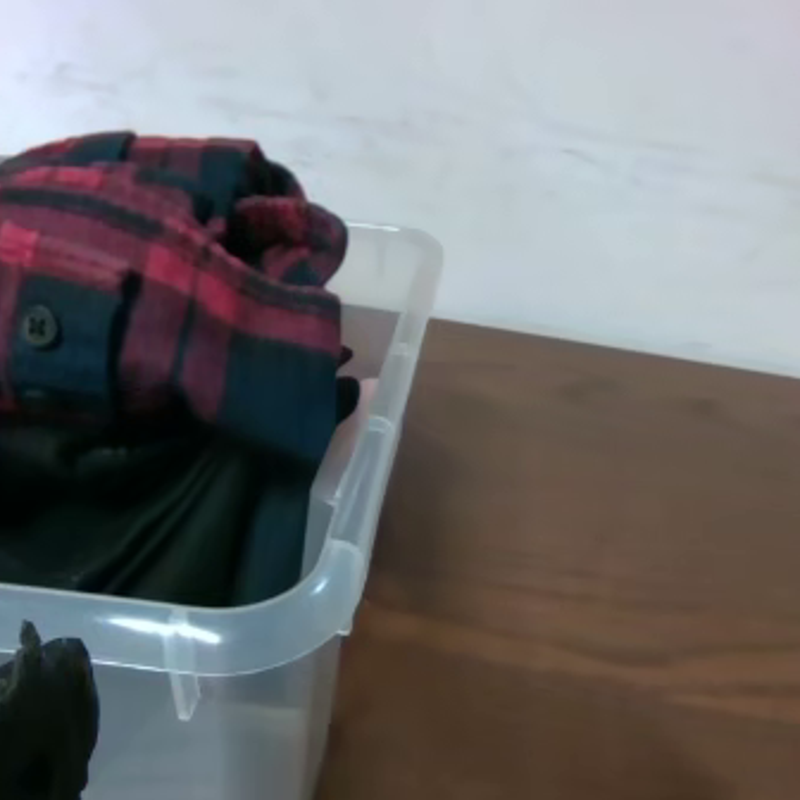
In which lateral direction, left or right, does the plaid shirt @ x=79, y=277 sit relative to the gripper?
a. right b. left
b
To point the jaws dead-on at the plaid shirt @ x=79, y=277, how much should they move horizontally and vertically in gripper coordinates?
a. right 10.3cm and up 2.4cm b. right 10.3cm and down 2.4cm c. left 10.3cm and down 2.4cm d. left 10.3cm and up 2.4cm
d
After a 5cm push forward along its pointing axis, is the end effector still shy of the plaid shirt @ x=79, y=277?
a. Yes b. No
a
